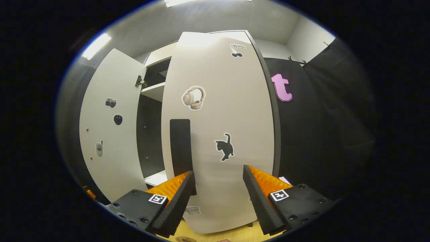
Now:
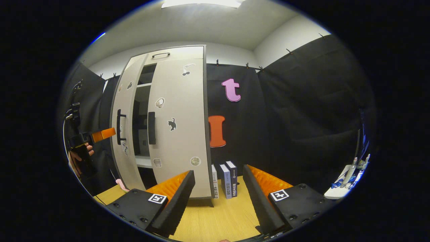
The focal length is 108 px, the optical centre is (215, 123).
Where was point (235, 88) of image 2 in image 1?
[285, 85]
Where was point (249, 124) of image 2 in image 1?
[303, 130]
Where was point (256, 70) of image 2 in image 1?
[301, 65]
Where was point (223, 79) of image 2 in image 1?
[269, 74]
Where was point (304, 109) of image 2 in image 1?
[356, 111]
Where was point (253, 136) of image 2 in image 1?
[306, 144]
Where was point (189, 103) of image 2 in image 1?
[250, 106]
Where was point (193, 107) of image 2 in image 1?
[258, 114]
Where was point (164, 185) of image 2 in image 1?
on the gripper
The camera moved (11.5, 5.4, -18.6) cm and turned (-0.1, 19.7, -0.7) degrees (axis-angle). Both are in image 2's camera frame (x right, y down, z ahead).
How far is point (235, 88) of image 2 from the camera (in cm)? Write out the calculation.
Same point in image 1: (285, 85)
Lens distortion: too large to triangulate
Depth by eye ≈ 112.0 cm
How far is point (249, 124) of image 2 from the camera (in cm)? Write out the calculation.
Same point in image 1: (303, 130)
Lens distortion: too large to triangulate
Depth by eye ≈ 108.3 cm
